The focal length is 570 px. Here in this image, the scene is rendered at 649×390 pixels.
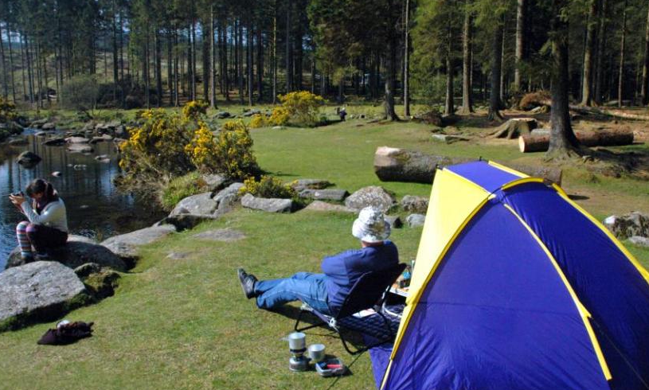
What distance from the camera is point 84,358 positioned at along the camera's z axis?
5648 mm

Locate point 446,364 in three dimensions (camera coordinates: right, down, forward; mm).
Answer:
(1023, 1425, 4754)

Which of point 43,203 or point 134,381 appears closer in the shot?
point 134,381

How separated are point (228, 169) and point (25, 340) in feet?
36.3

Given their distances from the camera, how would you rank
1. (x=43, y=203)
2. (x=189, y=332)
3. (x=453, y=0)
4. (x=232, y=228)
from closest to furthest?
(x=189, y=332)
(x=43, y=203)
(x=232, y=228)
(x=453, y=0)

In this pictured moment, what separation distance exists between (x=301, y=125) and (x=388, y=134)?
8245 millimetres

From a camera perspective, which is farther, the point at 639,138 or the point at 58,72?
the point at 58,72

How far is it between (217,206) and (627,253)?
10.1 meters

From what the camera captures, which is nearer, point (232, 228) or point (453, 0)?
point (232, 228)

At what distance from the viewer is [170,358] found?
5.55 m

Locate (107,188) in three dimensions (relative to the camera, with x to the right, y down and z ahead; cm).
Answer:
(-768, -24, 2023)

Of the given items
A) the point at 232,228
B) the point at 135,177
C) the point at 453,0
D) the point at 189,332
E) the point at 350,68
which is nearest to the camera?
the point at 189,332

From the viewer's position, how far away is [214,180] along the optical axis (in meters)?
16.4

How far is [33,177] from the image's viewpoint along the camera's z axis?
2283 centimetres

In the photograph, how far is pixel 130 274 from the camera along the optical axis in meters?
8.55

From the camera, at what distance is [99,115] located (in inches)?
1982

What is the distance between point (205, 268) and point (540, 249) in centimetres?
519

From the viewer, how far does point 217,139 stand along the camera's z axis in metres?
18.7

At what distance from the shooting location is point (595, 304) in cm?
477

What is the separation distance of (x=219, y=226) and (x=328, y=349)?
6.72 m

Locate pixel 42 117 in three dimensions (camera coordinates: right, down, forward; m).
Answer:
(-25.52, -7.05, 51.90)

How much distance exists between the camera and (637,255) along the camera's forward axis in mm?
8564

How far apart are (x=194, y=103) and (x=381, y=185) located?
506 inches
